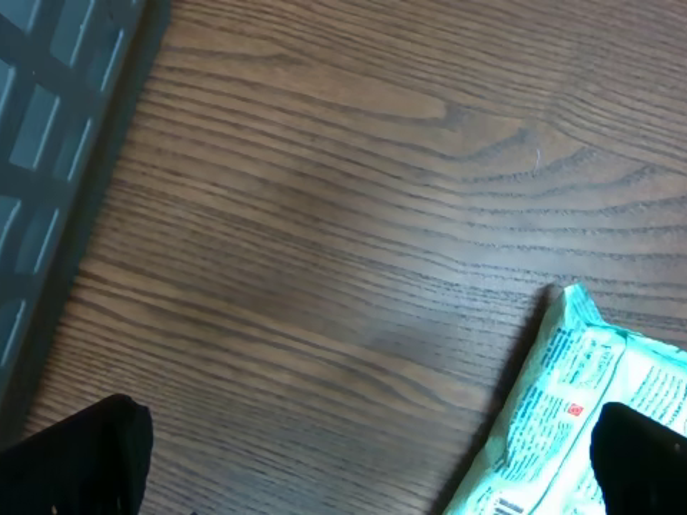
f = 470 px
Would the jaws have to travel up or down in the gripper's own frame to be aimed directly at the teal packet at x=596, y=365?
down
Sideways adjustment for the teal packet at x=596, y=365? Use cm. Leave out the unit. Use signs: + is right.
+9.2
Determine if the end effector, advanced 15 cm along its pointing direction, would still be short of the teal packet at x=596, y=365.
no
